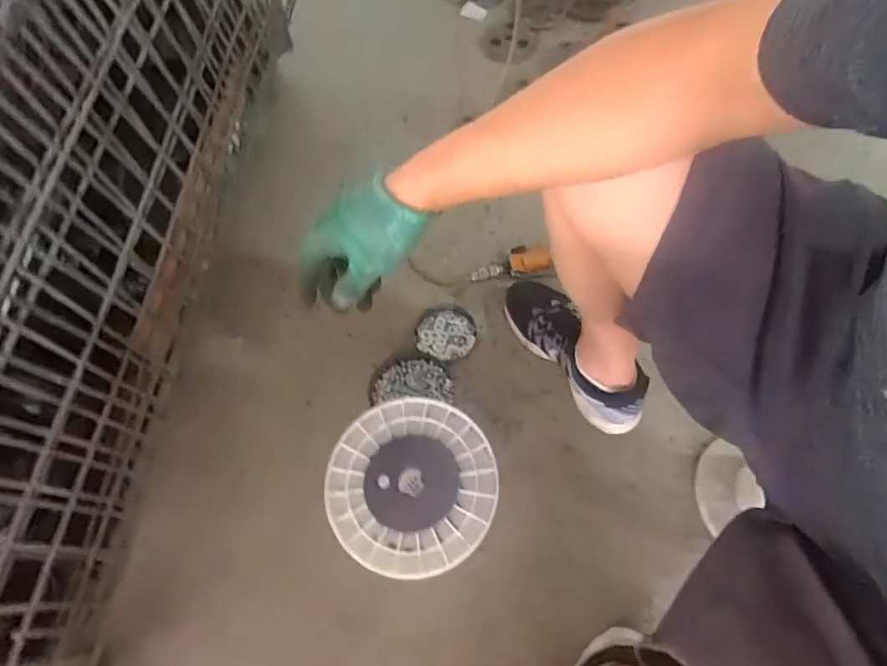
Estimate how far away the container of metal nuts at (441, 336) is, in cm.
91.4
